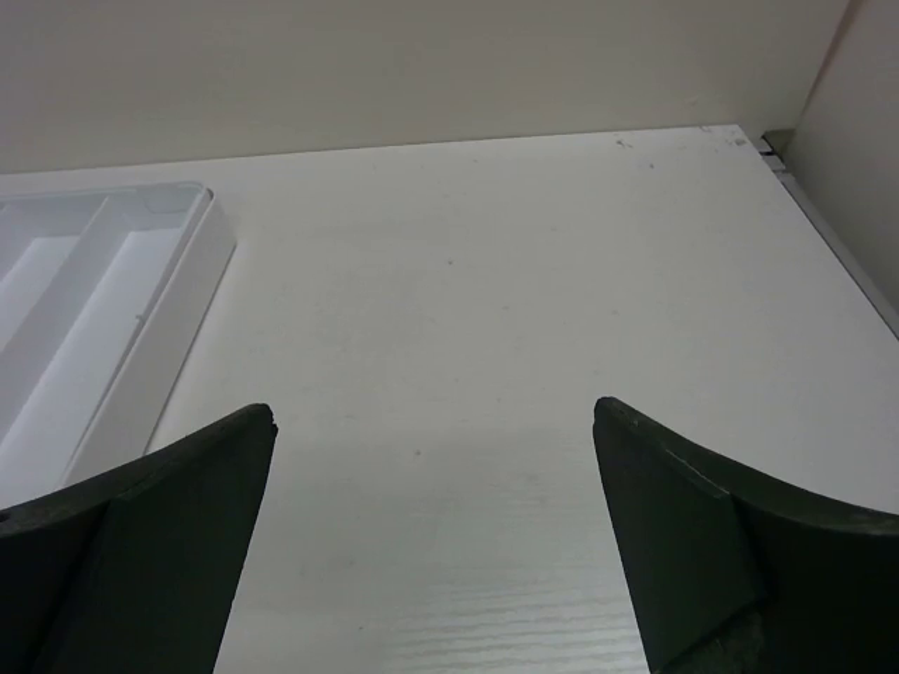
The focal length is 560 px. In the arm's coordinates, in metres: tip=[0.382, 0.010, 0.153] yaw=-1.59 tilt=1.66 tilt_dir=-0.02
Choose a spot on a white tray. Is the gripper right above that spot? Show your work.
White tray: pixel (110, 273)
Going straight down, the gripper lands at: (463, 598)
Offset right in the image ≈ -0.253 m
Offset up in the image ≈ 0.227 m
Image right, in the arm's axes = (cos(yaw), sin(yaw)) = (cos(-1.59), sin(-1.59)) = (-0.019, -1.000)
Image up, in the arm's axes = (-sin(yaw), cos(yaw)) = (1.000, -0.019)
Move = offset right · image right + offset up · image up = -0.253 · (-0.019, -1.000) + 0.227 · (1.000, -0.019) = (0.232, 0.249) m
Target = tip + move = (0.382, 0.010) + (0.232, 0.249) = (0.614, 0.259) m
Distance to move = √(0.232² + 0.249²) = 0.340 m
Lined up (within 0.02 m)? 0.340 ≥ 0.02, so no
